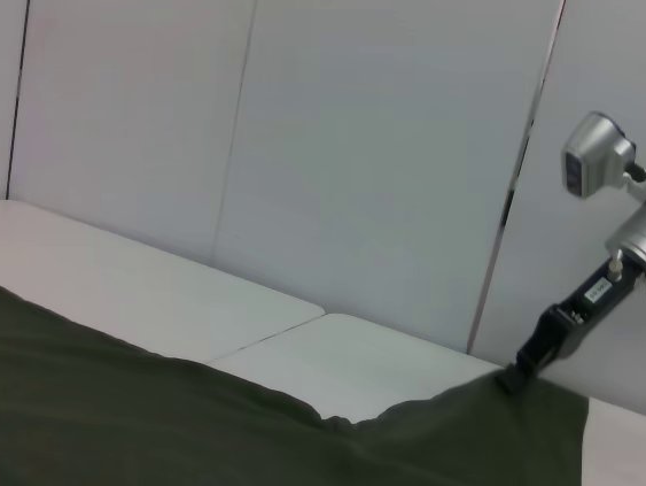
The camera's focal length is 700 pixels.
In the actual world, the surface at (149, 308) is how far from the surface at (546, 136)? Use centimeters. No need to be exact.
47
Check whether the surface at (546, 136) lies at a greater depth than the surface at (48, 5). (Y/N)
N
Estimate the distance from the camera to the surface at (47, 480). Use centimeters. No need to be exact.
42
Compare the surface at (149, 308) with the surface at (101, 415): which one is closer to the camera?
surface at (101, 415)
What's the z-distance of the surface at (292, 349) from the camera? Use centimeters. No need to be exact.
72
